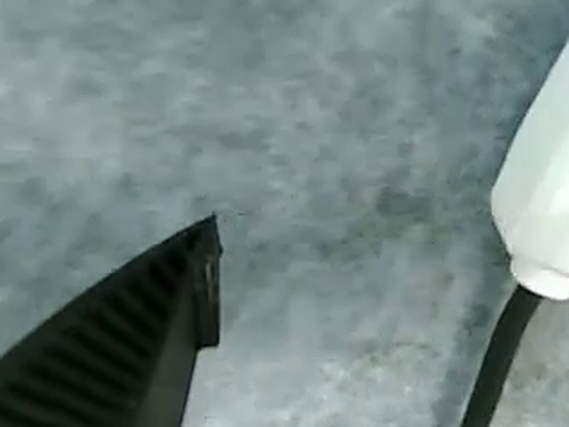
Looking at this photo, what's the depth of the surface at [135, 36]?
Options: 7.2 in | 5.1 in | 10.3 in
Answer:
5.1 in
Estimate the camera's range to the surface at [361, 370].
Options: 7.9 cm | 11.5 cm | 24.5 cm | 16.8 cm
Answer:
16.8 cm
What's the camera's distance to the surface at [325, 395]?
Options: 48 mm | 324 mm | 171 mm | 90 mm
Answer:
171 mm
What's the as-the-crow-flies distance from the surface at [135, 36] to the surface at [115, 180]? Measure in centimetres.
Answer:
2.8 cm
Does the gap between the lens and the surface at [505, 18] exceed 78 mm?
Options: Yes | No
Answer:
Yes
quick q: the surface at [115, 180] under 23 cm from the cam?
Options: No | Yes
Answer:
Yes
